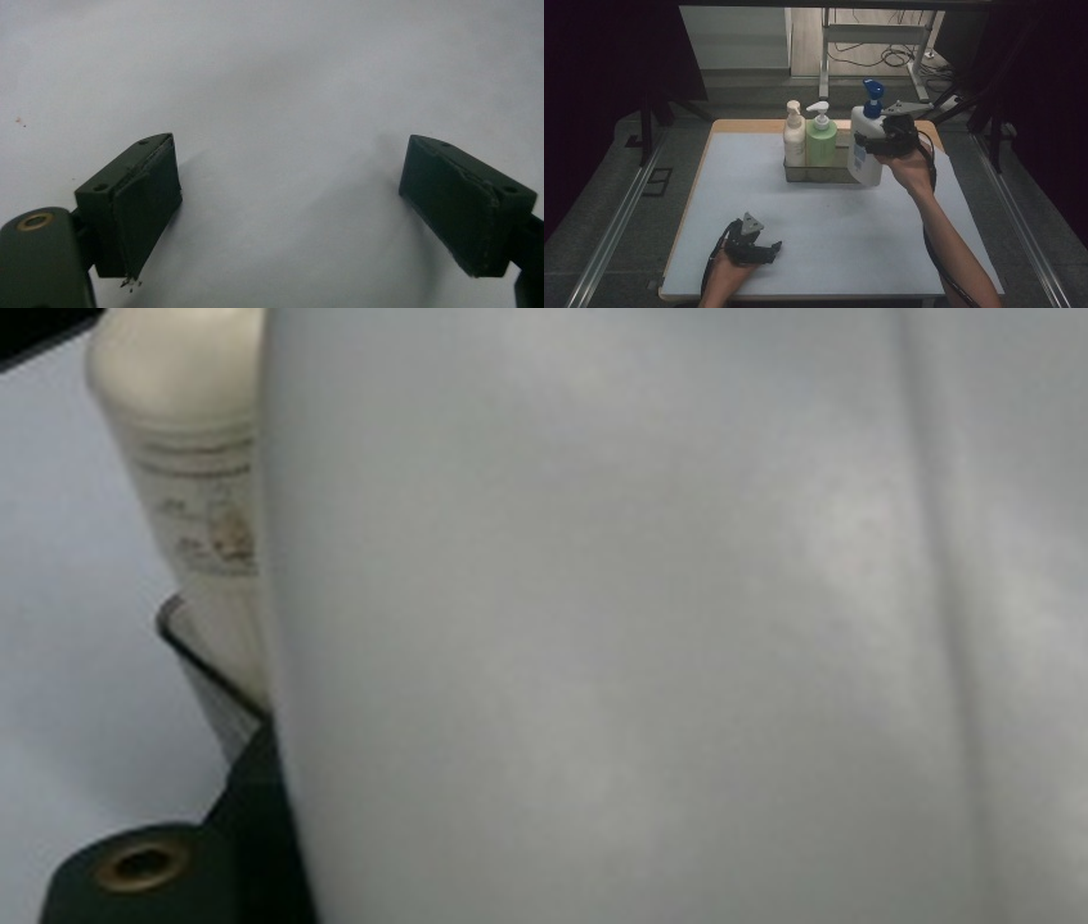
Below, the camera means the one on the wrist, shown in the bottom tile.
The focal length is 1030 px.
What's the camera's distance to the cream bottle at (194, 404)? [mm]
225 millimeters

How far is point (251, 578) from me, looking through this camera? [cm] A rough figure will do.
26 centimeters

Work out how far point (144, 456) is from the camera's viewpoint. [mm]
237 millimeters

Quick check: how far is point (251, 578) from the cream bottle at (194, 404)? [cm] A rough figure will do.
5 centimeters

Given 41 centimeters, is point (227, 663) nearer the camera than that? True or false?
True

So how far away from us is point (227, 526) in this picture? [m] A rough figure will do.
0.25 meters

